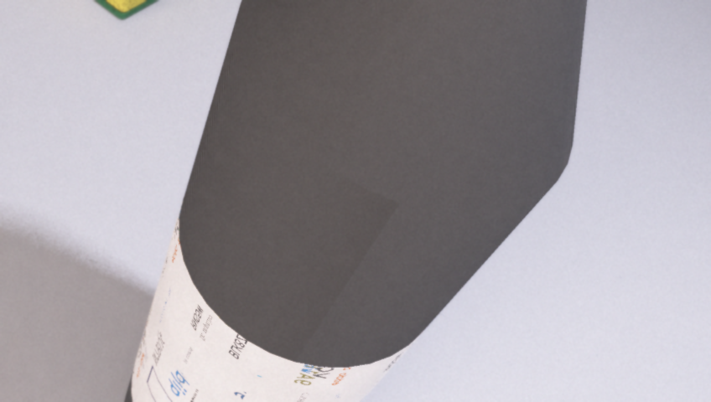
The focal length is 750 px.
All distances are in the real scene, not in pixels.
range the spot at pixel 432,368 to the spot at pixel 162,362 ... 0.193 m
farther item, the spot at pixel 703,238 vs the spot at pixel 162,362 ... the spot at pixel 703,238
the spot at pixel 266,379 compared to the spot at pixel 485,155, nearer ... the spot at pixel 485,155
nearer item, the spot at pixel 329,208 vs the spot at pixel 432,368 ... the spot at pixel 329,208
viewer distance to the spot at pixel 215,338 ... 0.220 m
